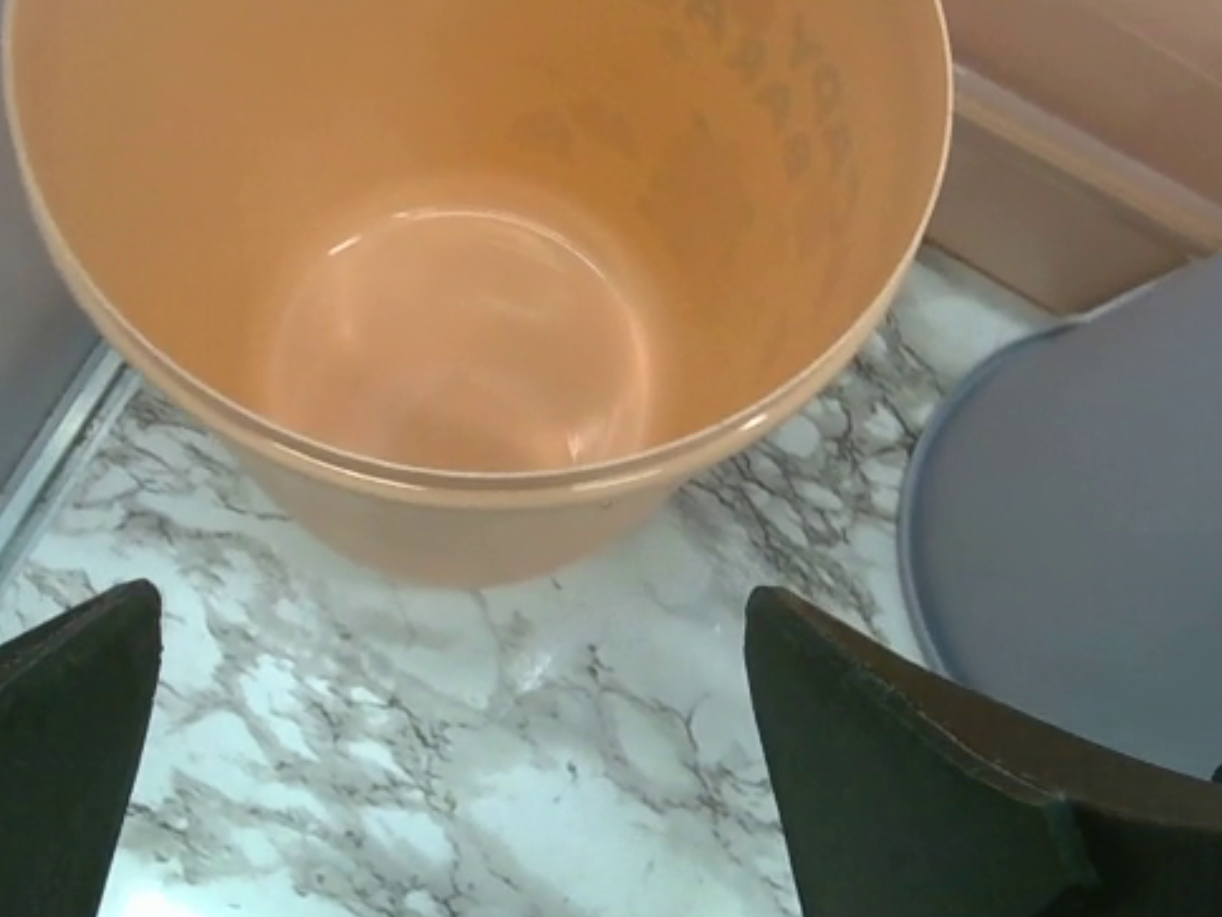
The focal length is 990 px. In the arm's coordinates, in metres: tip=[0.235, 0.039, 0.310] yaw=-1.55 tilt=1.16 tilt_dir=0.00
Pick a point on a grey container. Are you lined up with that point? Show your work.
Grey container: pixel (1097, 534)
Where the gripper would land, going straight down: (439, 716)
Gap right in the picture ≈ 0.234 m
Gap up in the picture ≈ 0.058 m
Picture right, in the arm's axes = (cos(yaw), sin(yaw)) = (cos(-1.55), sin(-1.55)) = (0.021, -1.000)
Picture up, in the arm's axes = (-sin(yaw), cos(yaw)) = (1.000, 0.021)
Move = gap right × picture right + gap up × picture up = 0.234 × (0.021, -1.000) + 0.058 × (1.000, 0.021) = (0.063, -0.233) m
Goal = tip + move = (0.235, 0.039) + (0.063, -0.233) = (0.298, -0.194) m
Length of the move = √(0.063² + (-0.233)²) = 0.241 m
Lined up (within 0.02 m)? 0.241 ≥ 0.02, so no
